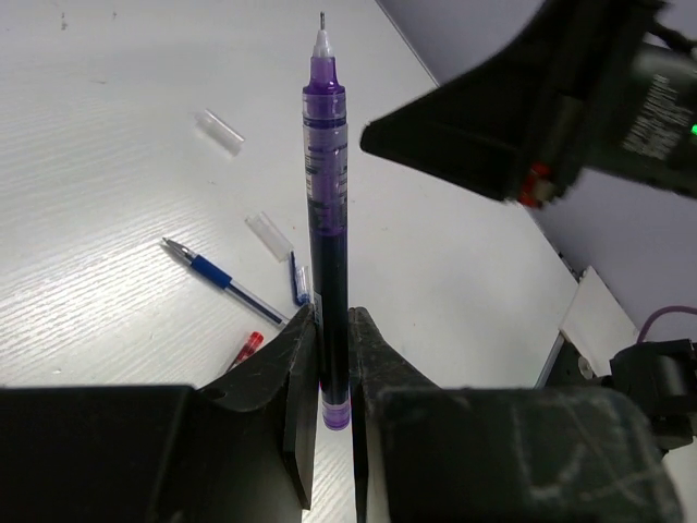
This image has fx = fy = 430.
distance the blue pen at [223, 281] to the purple pen at [327, 196] - 8.6 inches.
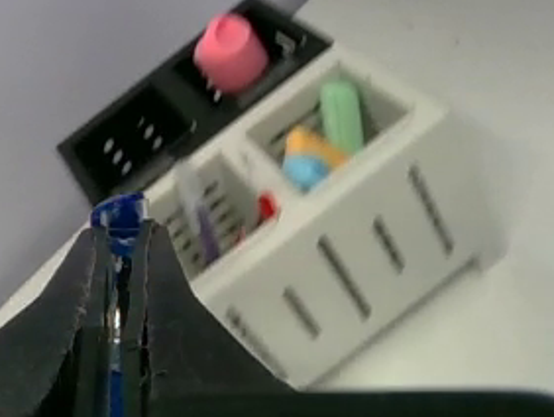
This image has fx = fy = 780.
distance the white slatted two-compartment box at [387, 238] to the black slotted box at [134, 138] - 7.9 inches.
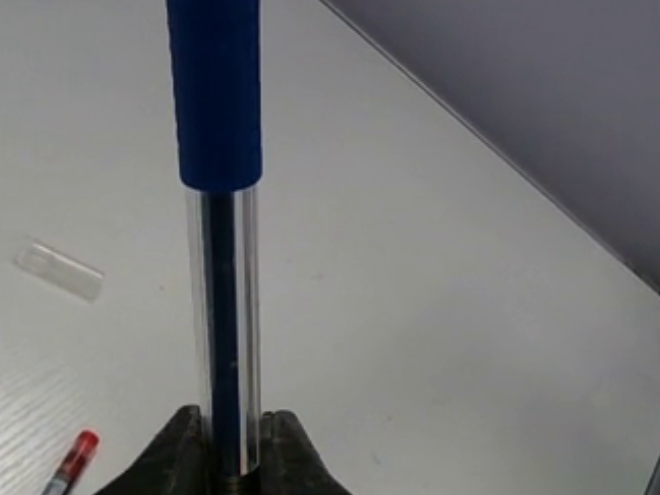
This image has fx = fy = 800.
distance the spot at [163, 231] to the red pen at [60, 479] - 6.9 inches.
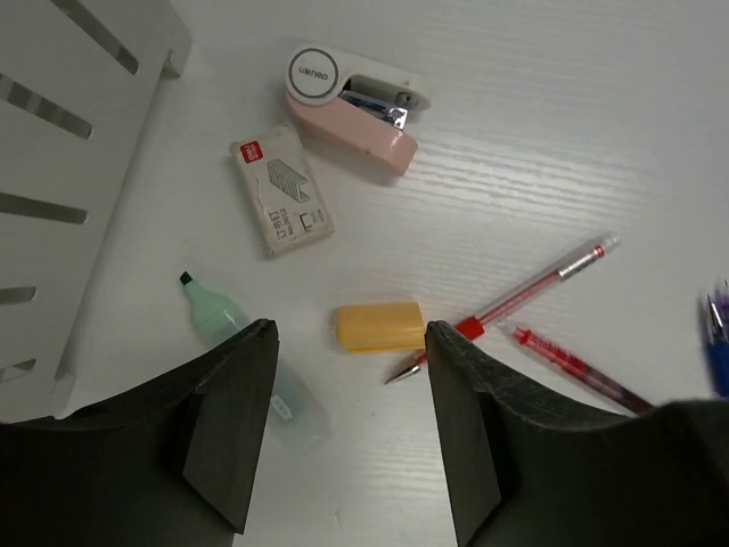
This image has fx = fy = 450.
distance the white box at [68, 171] to the spot at [54, 416] - 4.8 inches.
